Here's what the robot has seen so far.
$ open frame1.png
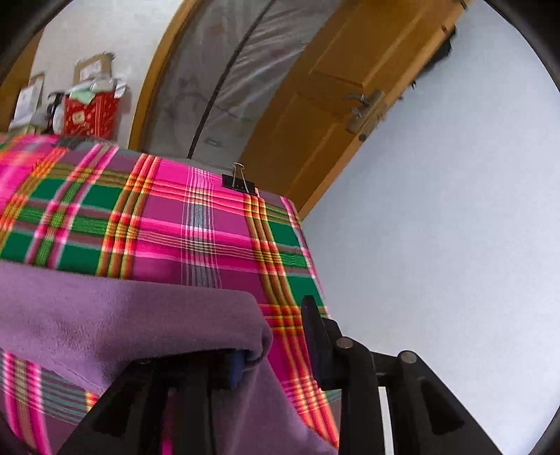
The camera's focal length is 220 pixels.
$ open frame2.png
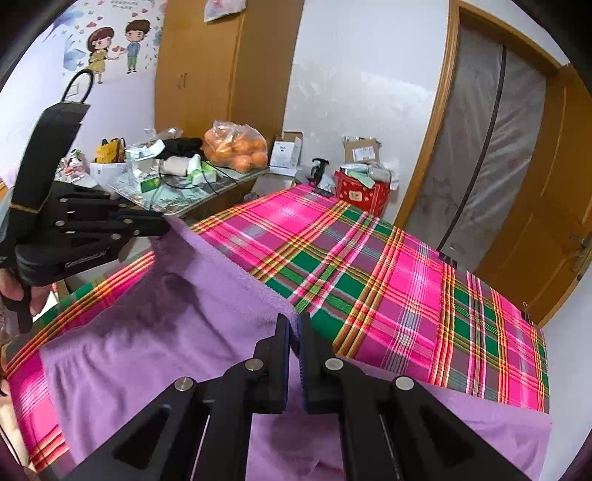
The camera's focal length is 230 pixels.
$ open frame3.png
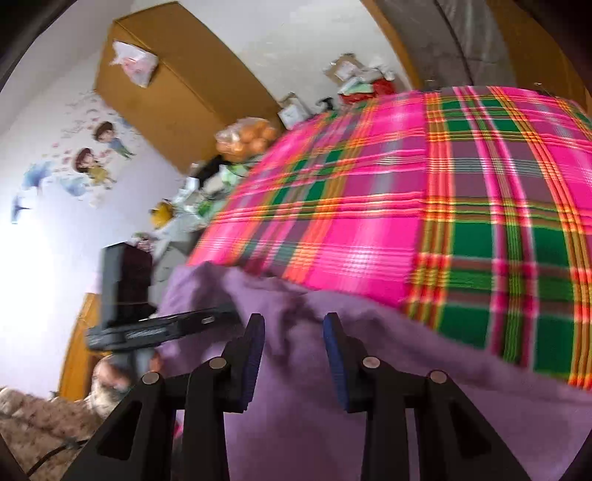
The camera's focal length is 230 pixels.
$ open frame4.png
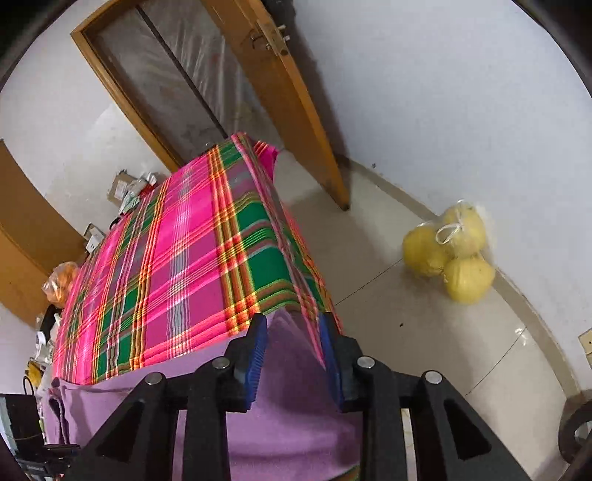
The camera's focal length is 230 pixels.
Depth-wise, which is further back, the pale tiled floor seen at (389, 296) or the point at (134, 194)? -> the point at (134, 194)
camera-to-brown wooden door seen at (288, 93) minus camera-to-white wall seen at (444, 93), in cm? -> 37.3 centimeters
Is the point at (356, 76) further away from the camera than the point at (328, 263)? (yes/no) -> no
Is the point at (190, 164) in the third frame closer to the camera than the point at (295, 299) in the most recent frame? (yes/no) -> no
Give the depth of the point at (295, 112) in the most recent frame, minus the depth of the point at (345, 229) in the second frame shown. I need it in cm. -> 44.9 centimeters
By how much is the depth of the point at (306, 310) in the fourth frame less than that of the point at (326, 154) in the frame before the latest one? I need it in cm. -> 17.5 centimeters
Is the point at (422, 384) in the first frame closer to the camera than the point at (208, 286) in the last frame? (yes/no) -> yes
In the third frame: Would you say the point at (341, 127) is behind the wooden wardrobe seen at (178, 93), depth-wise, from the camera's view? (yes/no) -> no
